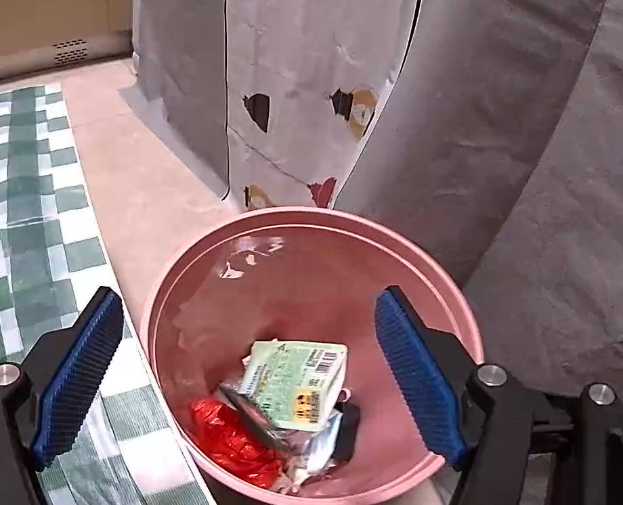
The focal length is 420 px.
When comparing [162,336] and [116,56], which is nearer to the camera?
[162,336]

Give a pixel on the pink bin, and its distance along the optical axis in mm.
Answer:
[447, 284], 341 mm

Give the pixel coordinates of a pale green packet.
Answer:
(298, 382)

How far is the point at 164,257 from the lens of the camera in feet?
2.14

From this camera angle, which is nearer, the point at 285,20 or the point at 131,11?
the point at 285,20

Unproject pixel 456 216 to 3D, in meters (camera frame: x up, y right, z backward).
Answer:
(0.027, 0.124, -0.341)

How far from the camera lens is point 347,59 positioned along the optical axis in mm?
412

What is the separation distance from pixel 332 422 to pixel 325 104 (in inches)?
14.25

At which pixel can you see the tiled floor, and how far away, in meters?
(142, 155), 0.803 meters

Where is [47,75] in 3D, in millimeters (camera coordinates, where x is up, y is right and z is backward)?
(491, -751, -937)

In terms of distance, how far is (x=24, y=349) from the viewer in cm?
19.0

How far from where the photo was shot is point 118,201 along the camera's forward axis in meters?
0.71

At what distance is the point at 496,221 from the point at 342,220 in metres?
0.14

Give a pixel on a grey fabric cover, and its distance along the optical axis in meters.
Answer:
(555, 13), 0.219 meters

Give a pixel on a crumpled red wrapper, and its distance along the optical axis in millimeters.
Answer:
(233, 439), 338 millimeters

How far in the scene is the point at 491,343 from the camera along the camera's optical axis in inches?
14.76

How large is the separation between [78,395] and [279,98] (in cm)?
49.8

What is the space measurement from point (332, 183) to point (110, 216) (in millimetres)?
421

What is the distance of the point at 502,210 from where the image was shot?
0.33 metres

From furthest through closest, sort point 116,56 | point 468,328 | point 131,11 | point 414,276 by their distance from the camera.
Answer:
point 116,56 → point 131,11 → point 414,276 → point 468,328

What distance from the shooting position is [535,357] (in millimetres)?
331

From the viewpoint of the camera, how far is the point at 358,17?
372 mm
